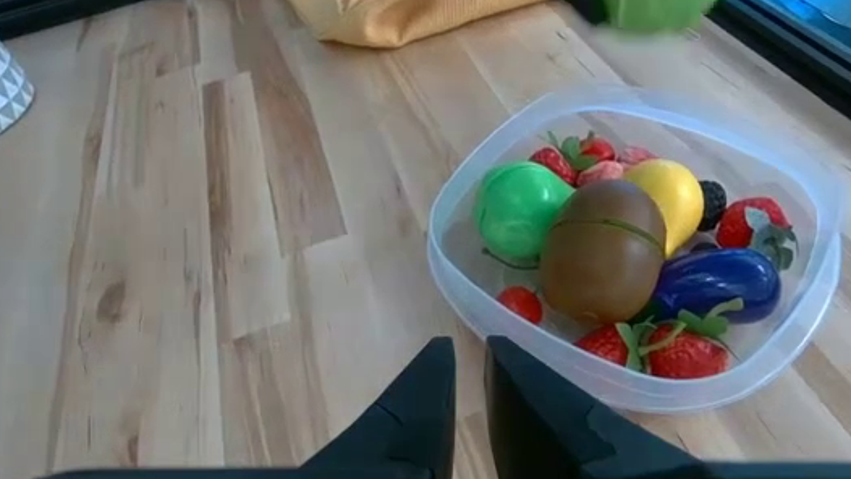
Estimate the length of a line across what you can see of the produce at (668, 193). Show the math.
Physical size ≈ 4.2 cm
Edges: (650, 160), (691, 235)
Apparent size = sqrt((691 - 650)^2 + (235 - 160)^2) = 85 px
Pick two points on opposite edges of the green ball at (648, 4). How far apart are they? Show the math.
Physical size ≈ 3.6 cm
Edges: (605, 4), (712, 4)
Apparent size = 712 - 605 = 107 px
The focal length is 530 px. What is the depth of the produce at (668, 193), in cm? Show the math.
Depth = focal length * physical size / apparent size = 530 * 4.2 / 85 = 26.2 cm
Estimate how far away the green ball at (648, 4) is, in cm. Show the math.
Depth = focal length * physical size / apparent size = 530 * 3.6 / 107 = 17.8 cm
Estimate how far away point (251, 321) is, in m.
0.304
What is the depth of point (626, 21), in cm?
19.2
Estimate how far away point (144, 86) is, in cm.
48.5
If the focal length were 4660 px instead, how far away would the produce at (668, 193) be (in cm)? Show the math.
Depth = focal length * physical size / apparent size = 4660 * 4.2 / 85 = 230.3 cm
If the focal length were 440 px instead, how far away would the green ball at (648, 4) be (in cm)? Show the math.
Depth = focal length * physical size / apparent size = 440 * 3.6 / 107 = 14.8 cm
